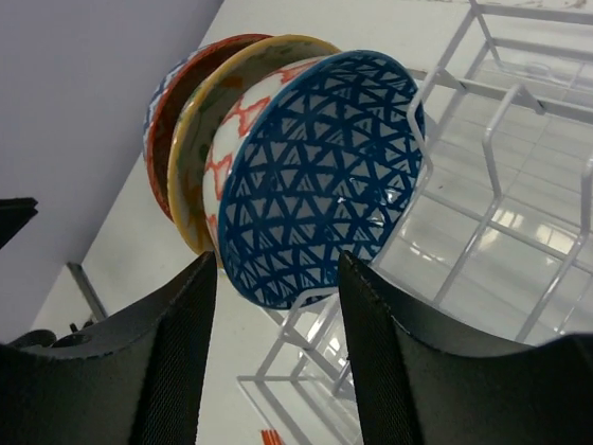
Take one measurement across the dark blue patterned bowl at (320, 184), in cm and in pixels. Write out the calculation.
True size: about 11.5 cm
Edges: (251, 300), (392, 60)
Size in the image = sqrt((392 - 251)^2 + (300 - 60)^2) = 278 px
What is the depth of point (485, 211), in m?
0.407
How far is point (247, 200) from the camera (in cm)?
21.2
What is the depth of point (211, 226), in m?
0.158
